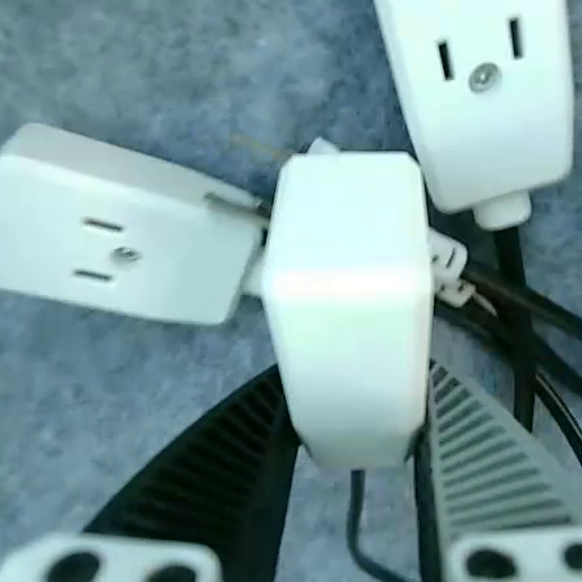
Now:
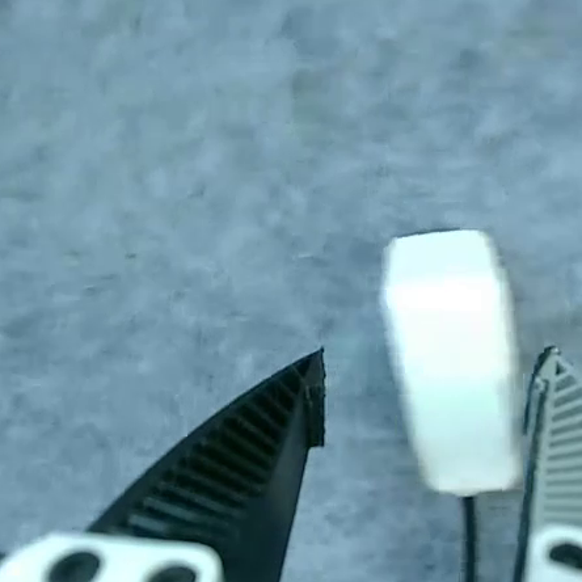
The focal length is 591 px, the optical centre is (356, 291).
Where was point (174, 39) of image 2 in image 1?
hidden
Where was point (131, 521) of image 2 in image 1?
on the gripper
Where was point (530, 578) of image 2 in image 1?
on the gripper
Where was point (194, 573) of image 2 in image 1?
on the gripper
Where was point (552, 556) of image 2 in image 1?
on the gripper
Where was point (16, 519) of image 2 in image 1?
out of view
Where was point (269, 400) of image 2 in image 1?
on the gripper
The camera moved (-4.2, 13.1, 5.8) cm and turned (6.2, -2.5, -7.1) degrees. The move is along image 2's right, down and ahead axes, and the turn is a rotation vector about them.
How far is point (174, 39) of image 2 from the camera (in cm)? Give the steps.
Match in image 1: hidden, so can't triangulate
Estimated depth: about 11.8 cm
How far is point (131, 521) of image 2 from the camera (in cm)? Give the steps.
Match in image 1: it moves with the camera, so can't triangulate
Estimated depth: about 8.3 cm
